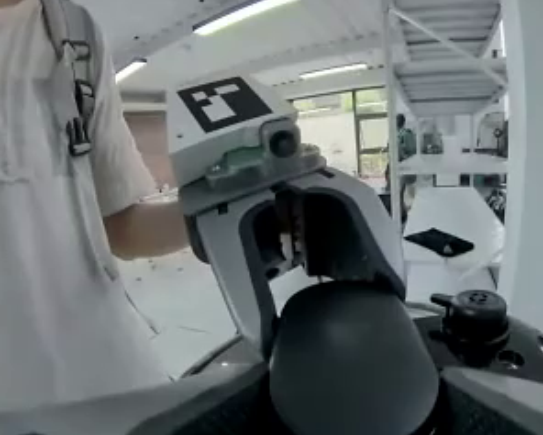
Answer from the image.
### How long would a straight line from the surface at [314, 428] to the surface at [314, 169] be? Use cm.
16.3 cm

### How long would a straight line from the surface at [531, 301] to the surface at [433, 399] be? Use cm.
99.9 cm

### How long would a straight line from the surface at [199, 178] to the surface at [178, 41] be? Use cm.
404.0 cm

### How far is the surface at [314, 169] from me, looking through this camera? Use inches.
7.7 in

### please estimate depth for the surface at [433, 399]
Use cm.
5.9 cm

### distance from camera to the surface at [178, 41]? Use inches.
132.2 in

